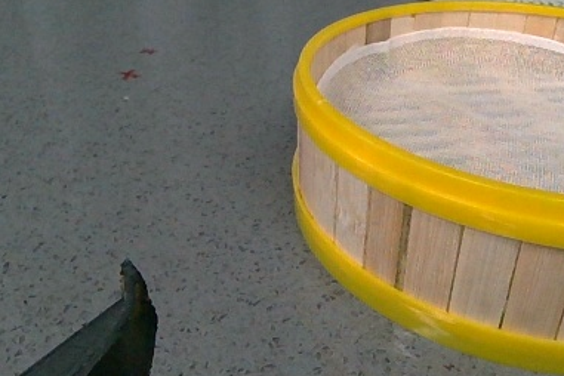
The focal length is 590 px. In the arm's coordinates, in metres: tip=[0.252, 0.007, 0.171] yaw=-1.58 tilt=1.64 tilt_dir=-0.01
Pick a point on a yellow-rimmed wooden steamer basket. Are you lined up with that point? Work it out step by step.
Yellow-rimmed wooden steamer basket: pixel (529, 277)
Where the gripper would land, going straight down: below the picture
Offset right in the picture ≈ 0.049 m
Offset up in the picture ≈ 0.068 m
Picture right, in the arm's axes = (cos(yaw), sin(yaw)) = (cos(-1.58), sin(-1.58)) = (-0.009, -1.000)
Picture up, in the arm's axes = (-sin(yaw), cos(yaw)) = (1.000, -0.009)
Move = offset right × picture right + offset up × picture up = 0.049 × (-0.009, -1.000) + 0.068 × (1.000, -0.009) = (0.068, -0.050) m
Target = tip + move = (0.252, 0.007) + (0.068, -0.050) = (0.320, -0.043) m
Length of the move = √(0.068² + (-0.050)²) = 0.084 m
Lined up (within 0.02 m)? 0.084 ≥ 0.02, so no
